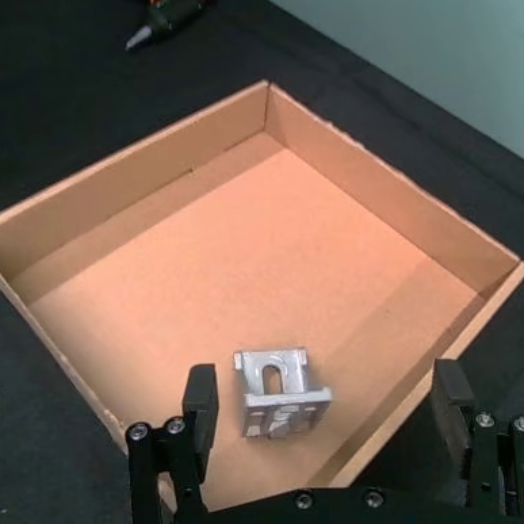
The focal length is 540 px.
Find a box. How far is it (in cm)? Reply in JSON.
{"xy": [248, 229], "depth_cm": 32.2}
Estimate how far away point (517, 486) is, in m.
0.120
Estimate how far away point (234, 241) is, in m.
0.314
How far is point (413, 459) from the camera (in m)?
0.245
